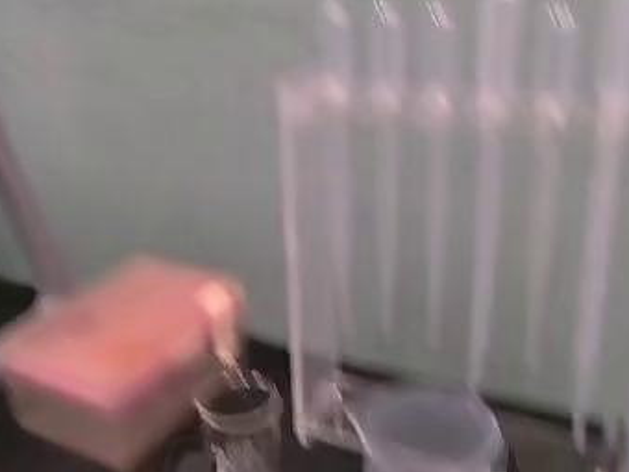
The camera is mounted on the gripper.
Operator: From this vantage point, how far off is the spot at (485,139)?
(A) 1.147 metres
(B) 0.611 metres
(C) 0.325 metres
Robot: B
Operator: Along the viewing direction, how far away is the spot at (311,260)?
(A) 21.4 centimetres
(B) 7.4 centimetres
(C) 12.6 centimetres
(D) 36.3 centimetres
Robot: D
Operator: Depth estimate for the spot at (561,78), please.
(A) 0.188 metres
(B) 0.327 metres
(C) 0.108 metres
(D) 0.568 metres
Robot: D
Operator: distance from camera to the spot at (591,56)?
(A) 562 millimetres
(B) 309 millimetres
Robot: A
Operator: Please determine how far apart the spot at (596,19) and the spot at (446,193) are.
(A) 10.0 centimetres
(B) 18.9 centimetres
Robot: B
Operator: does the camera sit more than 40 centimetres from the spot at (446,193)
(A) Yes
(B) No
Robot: A
